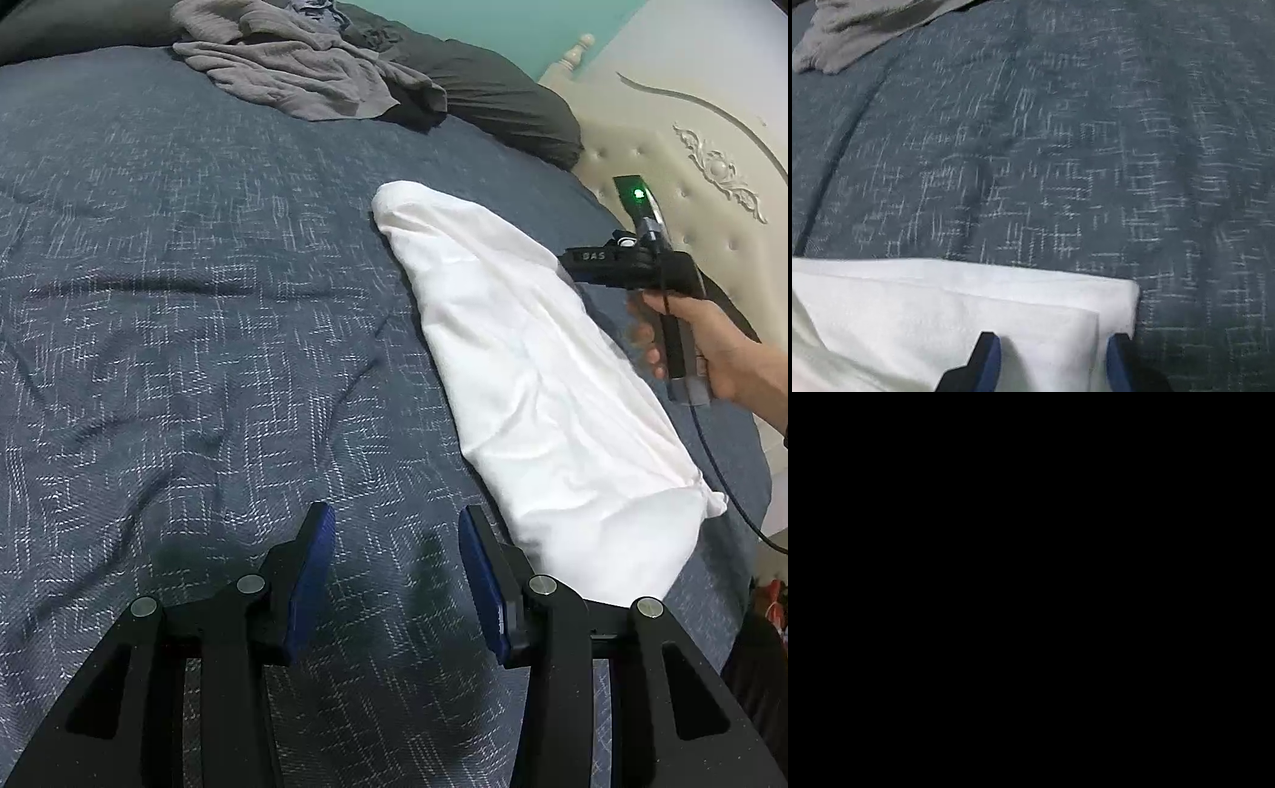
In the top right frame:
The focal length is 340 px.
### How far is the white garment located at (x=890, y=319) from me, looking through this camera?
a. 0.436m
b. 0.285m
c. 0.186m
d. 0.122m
d

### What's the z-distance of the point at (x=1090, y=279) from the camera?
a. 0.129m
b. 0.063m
a

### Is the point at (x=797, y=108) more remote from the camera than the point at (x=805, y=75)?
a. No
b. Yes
a

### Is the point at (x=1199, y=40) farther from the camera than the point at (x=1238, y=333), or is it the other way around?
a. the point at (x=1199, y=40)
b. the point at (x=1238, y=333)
a

